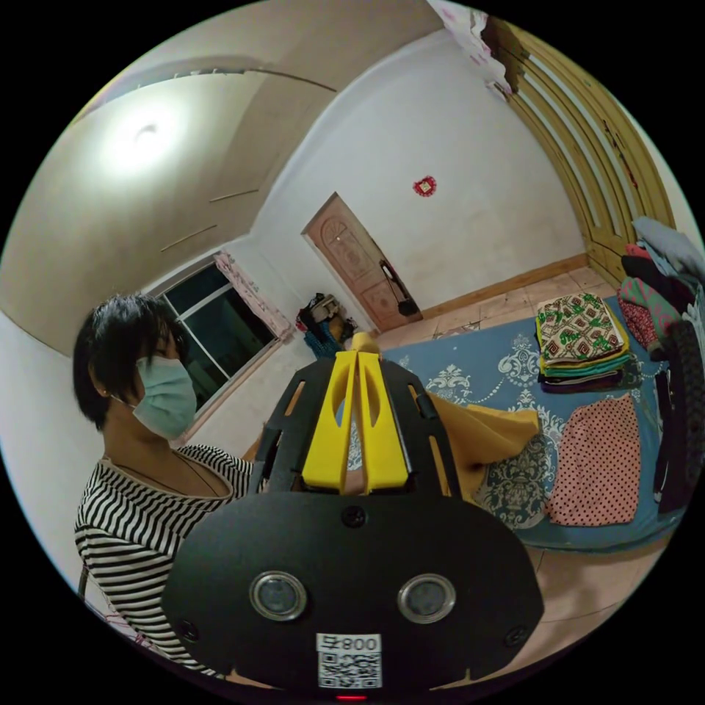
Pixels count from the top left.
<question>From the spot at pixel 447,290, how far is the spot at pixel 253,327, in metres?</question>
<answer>around 4.356 m</answer>
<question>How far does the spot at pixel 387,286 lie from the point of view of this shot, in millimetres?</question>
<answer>around 4108 mm</answer>
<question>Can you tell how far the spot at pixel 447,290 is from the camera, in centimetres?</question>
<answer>around 346.4 cm</answer>
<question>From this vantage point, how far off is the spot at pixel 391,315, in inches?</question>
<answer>around 178.2 in</answer>
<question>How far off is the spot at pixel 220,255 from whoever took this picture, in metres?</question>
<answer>around 3.753 m</answer>
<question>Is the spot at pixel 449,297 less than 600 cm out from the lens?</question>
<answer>yes</answer>
